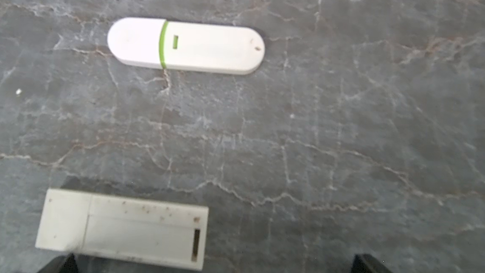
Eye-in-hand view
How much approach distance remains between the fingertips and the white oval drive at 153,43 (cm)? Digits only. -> 4
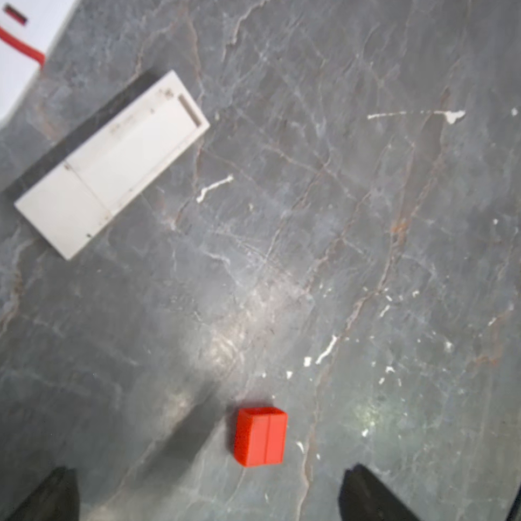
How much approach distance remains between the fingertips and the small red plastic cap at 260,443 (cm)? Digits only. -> 2
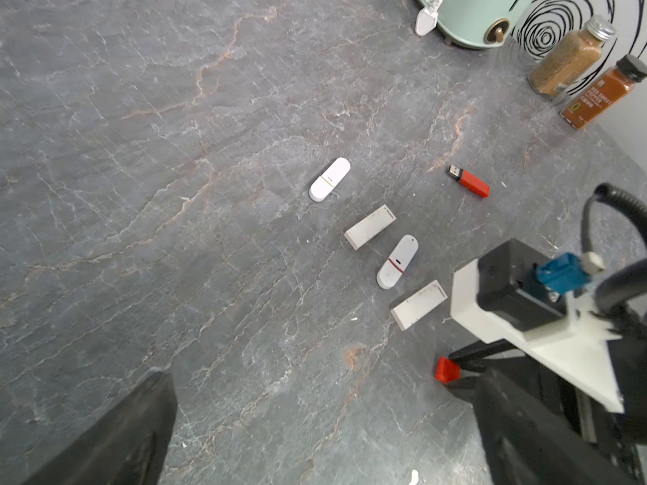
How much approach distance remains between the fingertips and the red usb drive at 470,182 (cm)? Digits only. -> 28
